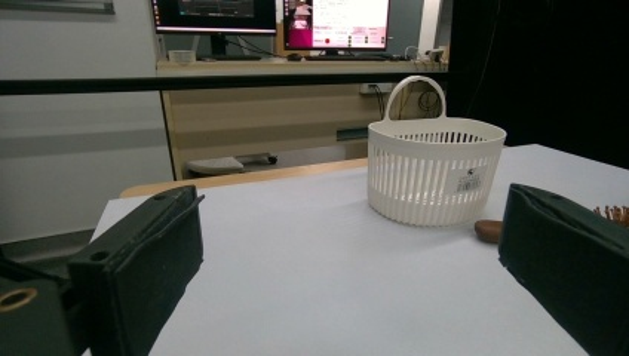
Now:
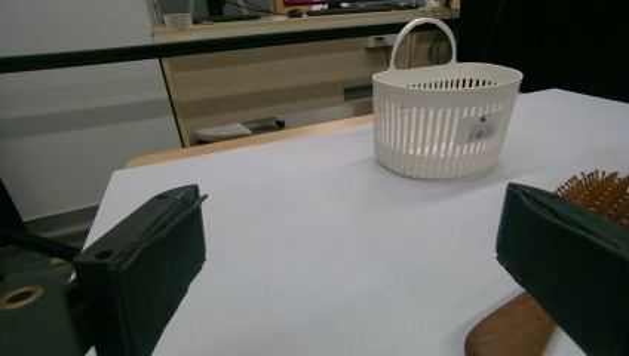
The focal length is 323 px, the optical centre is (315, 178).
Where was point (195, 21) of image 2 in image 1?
[198, 58]
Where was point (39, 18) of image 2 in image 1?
[48, 46]
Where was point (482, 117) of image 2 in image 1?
[470, 170]
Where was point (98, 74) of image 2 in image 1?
[98, 102]
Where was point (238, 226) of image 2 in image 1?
[231, 262]
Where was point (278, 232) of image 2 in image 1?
[271, 270]
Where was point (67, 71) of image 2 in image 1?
[67, 97]
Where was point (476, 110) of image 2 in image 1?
[465, 163]
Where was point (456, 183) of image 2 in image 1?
[444, 230]
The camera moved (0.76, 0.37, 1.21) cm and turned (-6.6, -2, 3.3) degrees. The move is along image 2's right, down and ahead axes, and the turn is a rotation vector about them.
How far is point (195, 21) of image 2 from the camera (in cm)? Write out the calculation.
In image 1: (198, 58)
Lens distortion: small
With the camera's turn undone = (198, 58) rotated by (6.6, 2, -3.3) degrees = (197, 23)
Disparity in x = 197 - 195 = 2 px, too small to triangulate
Depth ~ 134.4 cm
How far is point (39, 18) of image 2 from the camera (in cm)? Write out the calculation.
In image 1: (48, 46)
Lens distortion: small
With the camera's turn undone = (48, 46) rotated by (6.6, 2, -3.3) degrees = (45, 21)
Disparity in x = 45 - 39 = 6 px, too small to triangulate
Depth ~ 104.8 cm
